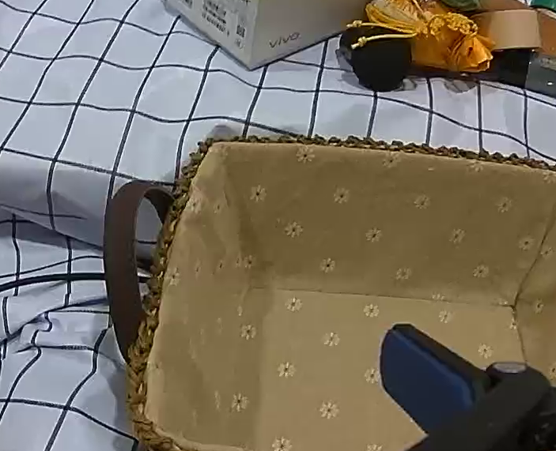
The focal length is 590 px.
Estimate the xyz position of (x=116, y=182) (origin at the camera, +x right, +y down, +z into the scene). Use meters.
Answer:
(-0.086, -0.023, 0.306)

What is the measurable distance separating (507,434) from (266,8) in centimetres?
30.7

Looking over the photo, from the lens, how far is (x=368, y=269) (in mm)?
361

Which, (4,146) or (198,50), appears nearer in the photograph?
(4,146)

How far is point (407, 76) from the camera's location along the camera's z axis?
0.379m

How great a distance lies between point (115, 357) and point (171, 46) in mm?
201

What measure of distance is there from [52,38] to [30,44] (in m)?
0.016

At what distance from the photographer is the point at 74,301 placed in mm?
313

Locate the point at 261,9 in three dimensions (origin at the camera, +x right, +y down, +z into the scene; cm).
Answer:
(-0.8, -13.0, 33.6)

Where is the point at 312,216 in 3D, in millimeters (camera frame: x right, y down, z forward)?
(20, -5, 339)

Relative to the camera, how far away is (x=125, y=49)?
14.08 inches

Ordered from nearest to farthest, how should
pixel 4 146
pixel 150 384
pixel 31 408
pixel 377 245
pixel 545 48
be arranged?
pixel 150 384 < pixel 31 408 < pixel 4 146 < pixel 377 245 < pixel 545 48

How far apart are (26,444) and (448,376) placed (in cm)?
22.5

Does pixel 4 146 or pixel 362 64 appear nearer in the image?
pixel 4 146

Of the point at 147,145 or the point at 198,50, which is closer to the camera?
the point at 147,145

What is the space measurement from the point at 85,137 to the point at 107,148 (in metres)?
0.016

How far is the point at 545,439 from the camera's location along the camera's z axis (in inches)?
3.41

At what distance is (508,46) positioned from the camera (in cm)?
38.4

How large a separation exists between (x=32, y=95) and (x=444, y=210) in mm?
257

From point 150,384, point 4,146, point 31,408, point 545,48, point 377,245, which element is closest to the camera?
point 150,384

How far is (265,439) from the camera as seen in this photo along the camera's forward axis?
316mm

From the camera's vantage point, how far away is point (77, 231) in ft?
1.023

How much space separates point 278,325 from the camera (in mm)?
360
